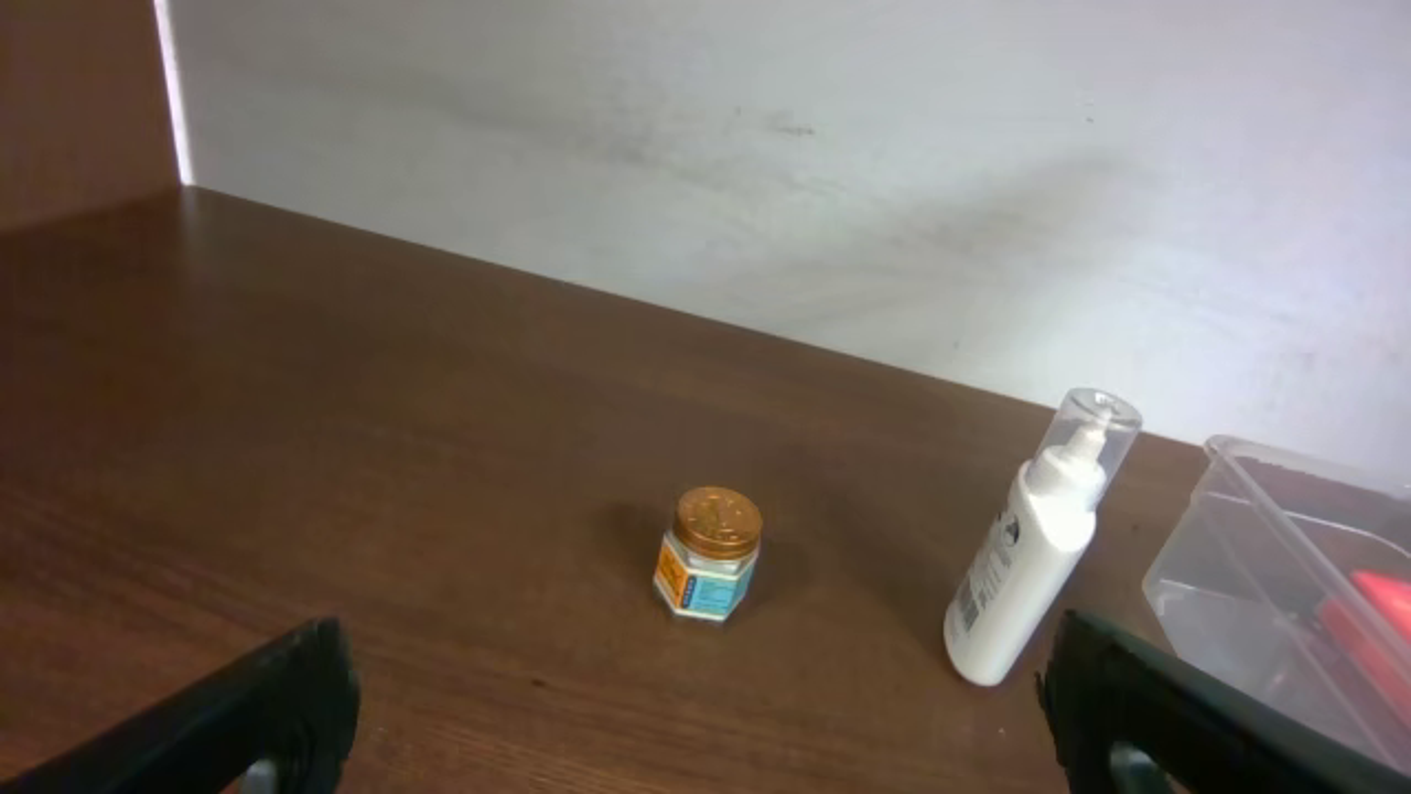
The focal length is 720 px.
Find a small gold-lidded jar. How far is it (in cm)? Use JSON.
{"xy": [708, 554], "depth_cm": 30.3}
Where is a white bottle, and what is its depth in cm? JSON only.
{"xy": [1041, 532], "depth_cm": 28.1}
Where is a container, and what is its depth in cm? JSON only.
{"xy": [1275, 585], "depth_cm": 30.9}
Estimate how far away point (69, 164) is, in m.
0.56
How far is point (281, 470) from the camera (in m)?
0.35
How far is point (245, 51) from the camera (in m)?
0.60
